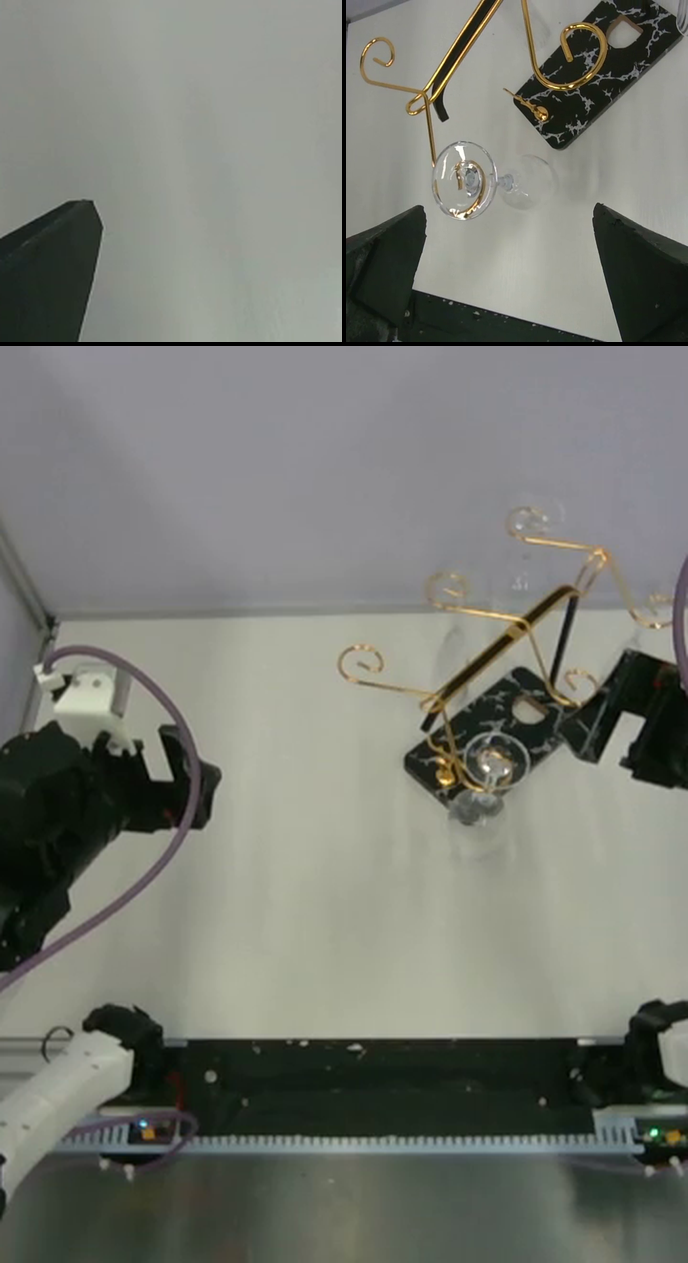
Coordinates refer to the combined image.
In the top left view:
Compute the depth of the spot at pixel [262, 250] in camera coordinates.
461 mm
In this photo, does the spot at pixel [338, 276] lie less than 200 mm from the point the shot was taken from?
no
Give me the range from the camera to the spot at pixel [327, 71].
495 mm
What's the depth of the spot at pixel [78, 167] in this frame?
472 mm
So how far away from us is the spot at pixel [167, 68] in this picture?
491 mm
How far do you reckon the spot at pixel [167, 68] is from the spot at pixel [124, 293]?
168 mm
